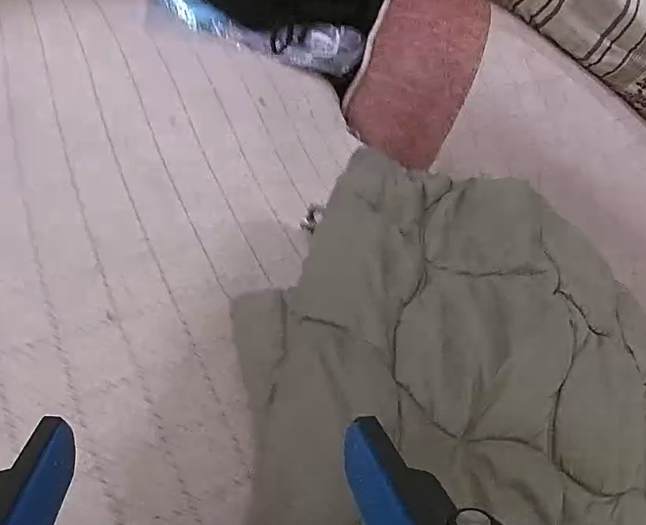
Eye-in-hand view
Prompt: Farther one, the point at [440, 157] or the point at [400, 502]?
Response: the point at [440, 157]

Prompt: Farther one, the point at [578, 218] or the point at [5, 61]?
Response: the point at [578, 218]

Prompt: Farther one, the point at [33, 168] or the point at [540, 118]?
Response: the point at [540, 118]

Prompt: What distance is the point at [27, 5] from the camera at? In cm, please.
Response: 37.8 centimeters

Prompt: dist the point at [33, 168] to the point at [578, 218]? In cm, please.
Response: 57.5 centimeters

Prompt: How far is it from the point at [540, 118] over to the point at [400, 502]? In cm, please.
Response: 51.7 centimeters

